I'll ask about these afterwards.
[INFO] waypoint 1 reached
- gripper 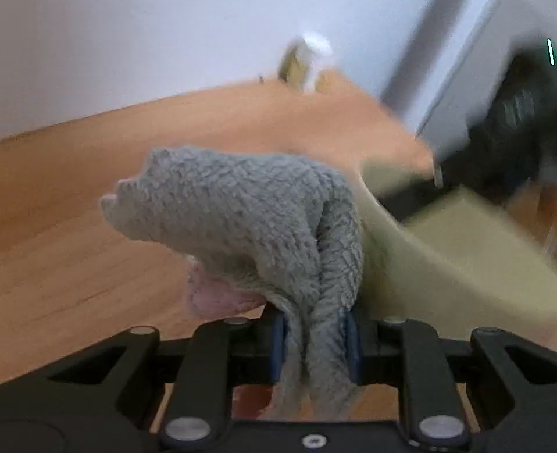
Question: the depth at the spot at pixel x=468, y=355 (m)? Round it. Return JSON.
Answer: {"result_m": 0.09}

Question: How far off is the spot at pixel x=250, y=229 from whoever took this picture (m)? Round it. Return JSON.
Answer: {"result_m": 0.12}

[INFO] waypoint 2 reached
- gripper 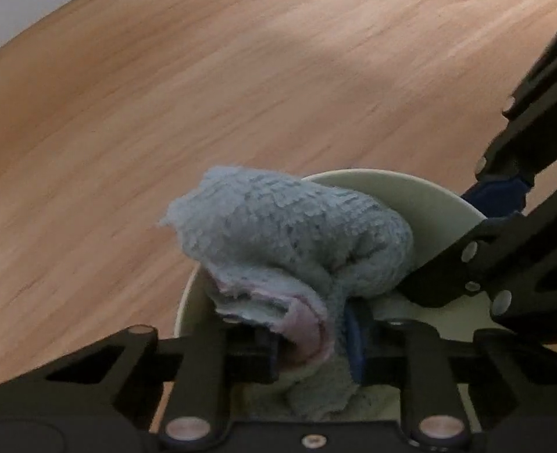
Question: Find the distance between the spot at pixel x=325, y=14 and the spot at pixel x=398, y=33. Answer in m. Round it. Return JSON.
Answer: {"result_m": 0.08}

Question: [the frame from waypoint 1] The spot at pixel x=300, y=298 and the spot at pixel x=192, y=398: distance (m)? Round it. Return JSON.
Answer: {"result_m": 0.06}

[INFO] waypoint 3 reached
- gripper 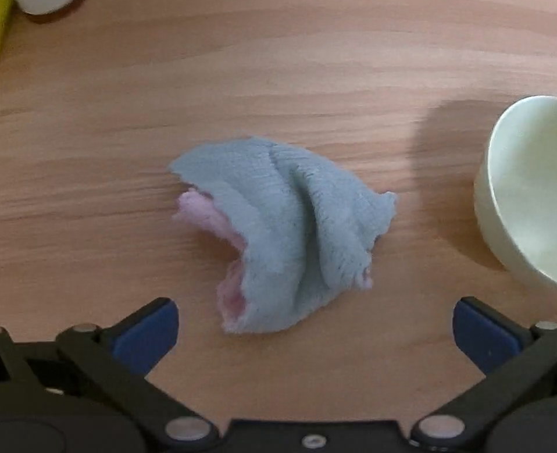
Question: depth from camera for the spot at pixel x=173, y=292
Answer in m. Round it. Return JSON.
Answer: {"result_m": 0.26}

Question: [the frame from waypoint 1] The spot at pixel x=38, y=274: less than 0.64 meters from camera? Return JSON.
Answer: {"result": true}

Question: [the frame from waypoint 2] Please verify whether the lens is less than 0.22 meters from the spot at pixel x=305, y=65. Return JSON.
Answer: {"result": false}

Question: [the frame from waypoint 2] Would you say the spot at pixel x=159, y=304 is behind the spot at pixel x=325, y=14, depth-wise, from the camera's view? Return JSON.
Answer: {"result": false}

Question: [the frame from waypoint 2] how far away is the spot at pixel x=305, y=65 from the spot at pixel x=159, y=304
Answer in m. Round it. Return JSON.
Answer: {"result_m": 0.27}

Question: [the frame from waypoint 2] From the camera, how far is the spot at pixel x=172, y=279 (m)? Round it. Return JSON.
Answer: {"result_m": 0.34}

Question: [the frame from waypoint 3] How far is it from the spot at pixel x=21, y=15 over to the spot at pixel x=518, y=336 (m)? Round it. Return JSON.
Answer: {"result_m": 0.43}

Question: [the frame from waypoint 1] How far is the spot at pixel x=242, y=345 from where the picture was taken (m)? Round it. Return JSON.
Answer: {"result_m": 0.11}

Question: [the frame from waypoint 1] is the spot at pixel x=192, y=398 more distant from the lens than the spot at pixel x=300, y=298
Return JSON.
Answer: {"result": false}

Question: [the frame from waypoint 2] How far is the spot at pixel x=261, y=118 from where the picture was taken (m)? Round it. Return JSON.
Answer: {"result_m": 0.39}

